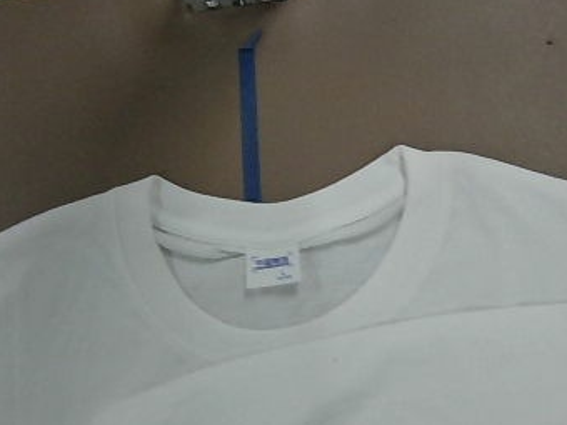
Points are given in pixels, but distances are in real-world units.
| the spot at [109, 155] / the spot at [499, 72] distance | 241mm |
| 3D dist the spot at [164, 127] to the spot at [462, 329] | 214mm |
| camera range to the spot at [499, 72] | 454mm |
